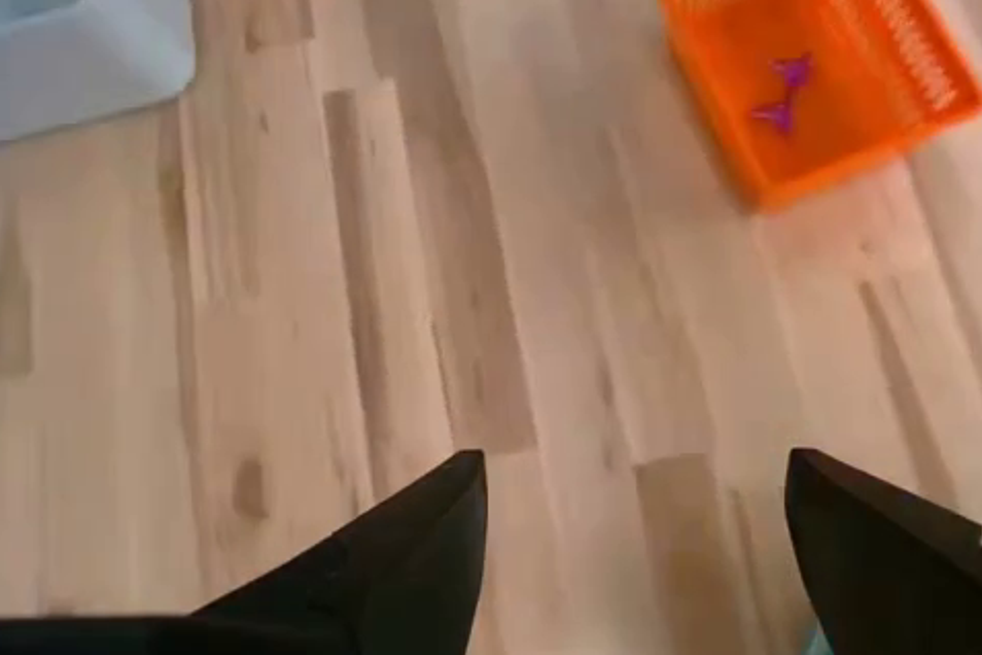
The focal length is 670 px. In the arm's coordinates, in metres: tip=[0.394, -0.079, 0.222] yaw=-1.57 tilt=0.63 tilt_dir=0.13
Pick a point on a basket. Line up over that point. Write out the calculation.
Basket: pixel (828, 73)
Spot straight below the gripper: (647, 519)
Gap right in the image ≈ 0.104 m
Gap up in the image ≈ 0.241 m
Image right, in the arm's axes = (cos(yaw), sin(yaw)) = (cos(-1.57), sin(-1.57)) = (0.001, -1.000)
Image up, in the arm's axes = (-sin(yaw), cos(yaw)) = (1.000, 0.001)
Move = gap right × image right + gap up × image up = 0.104 × (0.001, -1.000) + 0.241 × (1.000, 0.001) = (0.241, -0.104) m
New position = tip + move = (0.394, -0.079) + (0.241, -0.104) = (0.635, -0.183) m
Length of the move = √(0.241² + (-0.104)²) = 0.262 m
Lined up before the move (within 0.02 m)? 0.262 ≥ 0.02, so no
